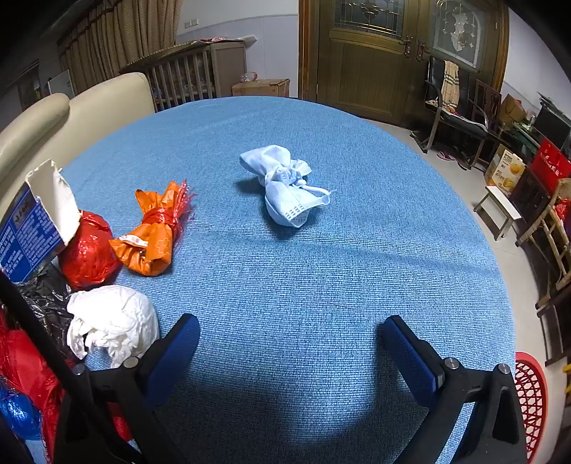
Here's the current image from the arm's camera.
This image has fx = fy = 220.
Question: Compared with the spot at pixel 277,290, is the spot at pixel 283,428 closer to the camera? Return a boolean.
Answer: true

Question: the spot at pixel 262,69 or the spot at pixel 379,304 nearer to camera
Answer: the spot at pixel 379,304

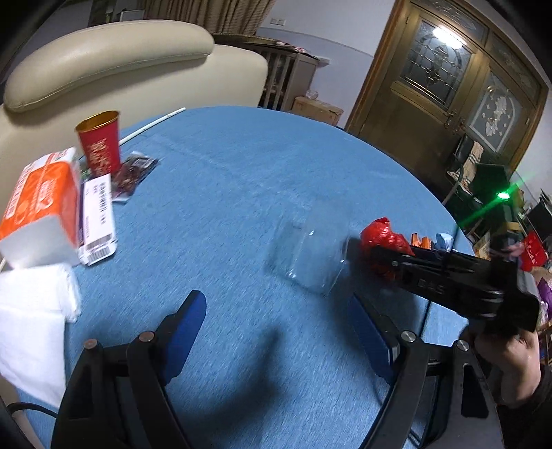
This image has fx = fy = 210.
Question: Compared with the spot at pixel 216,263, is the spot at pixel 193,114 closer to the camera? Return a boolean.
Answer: false

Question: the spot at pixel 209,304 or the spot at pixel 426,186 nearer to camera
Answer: the spot at pixel 209,304

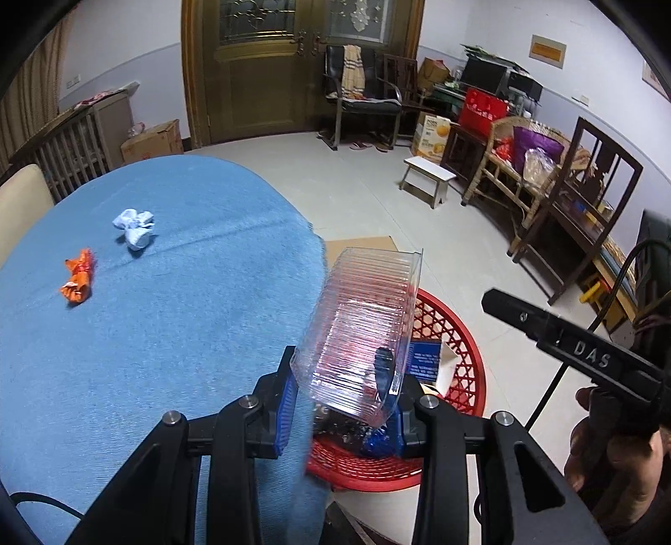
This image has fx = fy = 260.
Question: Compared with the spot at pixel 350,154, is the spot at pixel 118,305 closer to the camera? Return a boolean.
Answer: true

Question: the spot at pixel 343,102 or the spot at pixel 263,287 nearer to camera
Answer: the spot at pixel 263,287

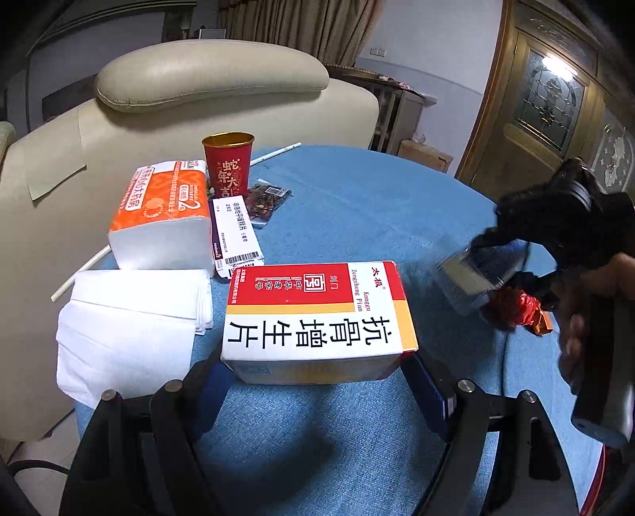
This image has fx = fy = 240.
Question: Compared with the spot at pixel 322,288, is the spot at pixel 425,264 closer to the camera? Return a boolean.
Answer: false

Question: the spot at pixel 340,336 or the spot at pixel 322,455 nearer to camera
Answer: the spot at pixel 340,336

